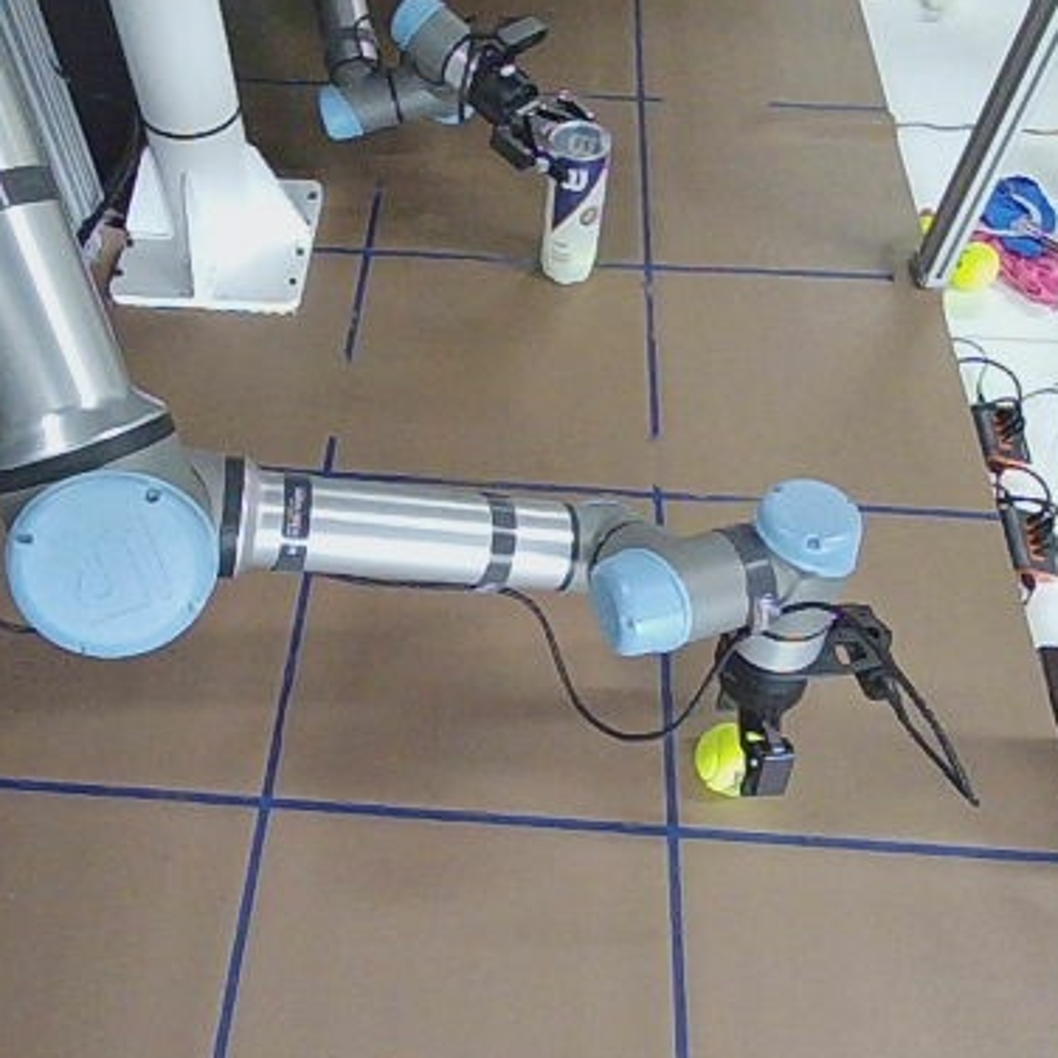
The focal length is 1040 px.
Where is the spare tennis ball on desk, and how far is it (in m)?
(974, 265), 1.545 m
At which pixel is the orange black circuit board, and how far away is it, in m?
(1000, 423), 1.381 m
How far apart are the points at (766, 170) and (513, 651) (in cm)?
91.7
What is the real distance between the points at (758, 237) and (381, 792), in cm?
96.7
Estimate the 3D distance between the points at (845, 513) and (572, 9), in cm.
142.4
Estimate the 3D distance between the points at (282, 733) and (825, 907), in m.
0.549
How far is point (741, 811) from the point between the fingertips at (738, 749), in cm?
7.8
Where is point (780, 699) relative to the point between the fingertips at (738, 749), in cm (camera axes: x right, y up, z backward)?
0.3, 7.0, 12.1
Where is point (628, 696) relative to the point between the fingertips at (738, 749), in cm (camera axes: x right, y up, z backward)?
-8.7, 3.2, -10.6
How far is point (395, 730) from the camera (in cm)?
106.5
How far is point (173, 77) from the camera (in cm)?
121.0
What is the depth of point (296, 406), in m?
1.311
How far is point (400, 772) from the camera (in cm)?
103.9
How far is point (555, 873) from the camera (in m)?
0.984
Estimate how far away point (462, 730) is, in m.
1.063
